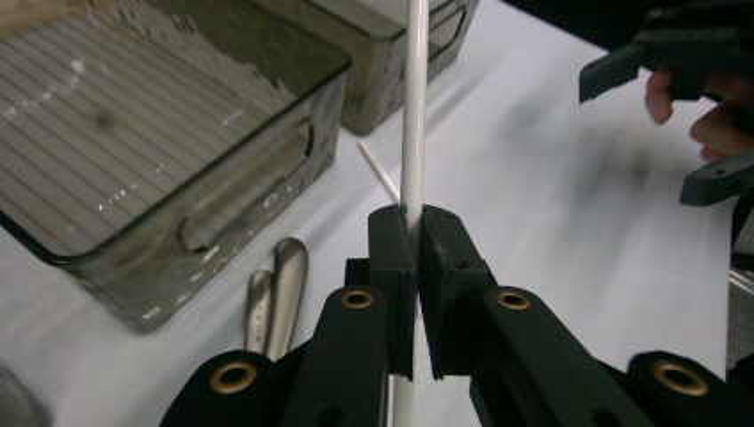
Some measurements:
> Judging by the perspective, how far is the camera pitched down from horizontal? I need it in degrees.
Approx. 55 degrees
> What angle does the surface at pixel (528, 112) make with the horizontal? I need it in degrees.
Approx. 0 degrees
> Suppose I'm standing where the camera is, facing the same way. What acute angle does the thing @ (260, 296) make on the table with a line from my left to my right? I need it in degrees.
Approx. 84 degrees
